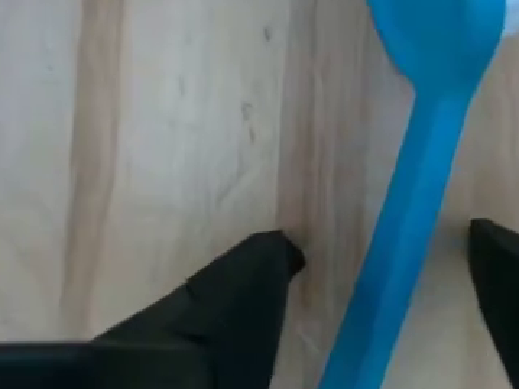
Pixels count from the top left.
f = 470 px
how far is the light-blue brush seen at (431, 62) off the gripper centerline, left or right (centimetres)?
Right 0.9 cm.
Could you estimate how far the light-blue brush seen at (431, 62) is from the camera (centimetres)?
About 8.6 cm.
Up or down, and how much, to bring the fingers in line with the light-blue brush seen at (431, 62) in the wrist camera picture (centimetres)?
Up 4.2 cm.
